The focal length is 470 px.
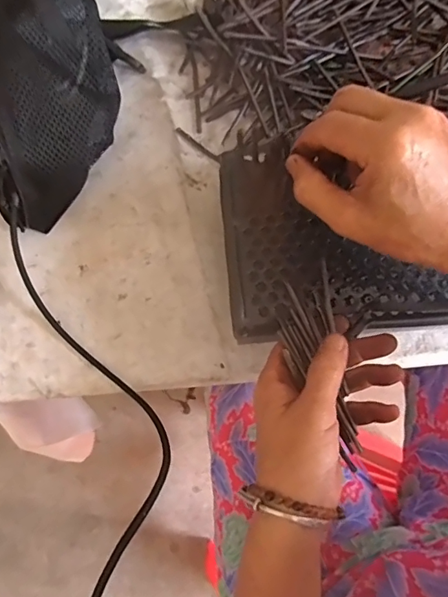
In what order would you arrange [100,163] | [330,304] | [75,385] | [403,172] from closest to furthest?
[403,172] < [330,304] < [75,385] < [100,163]

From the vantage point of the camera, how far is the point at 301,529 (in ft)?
0.88

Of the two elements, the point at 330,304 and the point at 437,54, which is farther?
the point at 437,54

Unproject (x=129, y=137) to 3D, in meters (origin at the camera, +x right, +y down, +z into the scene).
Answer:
(-0.091, -0.153, 0.459)

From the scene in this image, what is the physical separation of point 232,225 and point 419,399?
12.29 inches

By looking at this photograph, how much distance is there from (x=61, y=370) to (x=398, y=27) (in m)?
0.45

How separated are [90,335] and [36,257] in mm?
89

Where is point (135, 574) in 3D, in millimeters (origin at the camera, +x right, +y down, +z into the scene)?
(-182, 568, 933)

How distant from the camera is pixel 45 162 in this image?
0.39 m

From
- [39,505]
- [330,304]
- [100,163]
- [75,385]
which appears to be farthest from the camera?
[39,505]

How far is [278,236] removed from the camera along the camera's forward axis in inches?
13.87

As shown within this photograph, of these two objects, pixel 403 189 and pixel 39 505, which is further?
pixel 39 505

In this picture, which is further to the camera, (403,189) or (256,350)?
(256,350)

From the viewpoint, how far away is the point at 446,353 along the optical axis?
42.3 cm

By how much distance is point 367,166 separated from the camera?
0.26 meters

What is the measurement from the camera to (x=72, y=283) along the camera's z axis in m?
0.42

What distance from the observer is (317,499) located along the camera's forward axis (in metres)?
0.27

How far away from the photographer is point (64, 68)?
389 mm

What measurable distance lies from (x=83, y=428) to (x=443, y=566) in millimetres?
383

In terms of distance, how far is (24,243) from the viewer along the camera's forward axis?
0.42 metres

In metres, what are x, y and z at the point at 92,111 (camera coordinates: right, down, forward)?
(-0.111, -0.156, 0.401)

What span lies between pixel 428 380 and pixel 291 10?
0.40m

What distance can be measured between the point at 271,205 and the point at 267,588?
0.26 meters
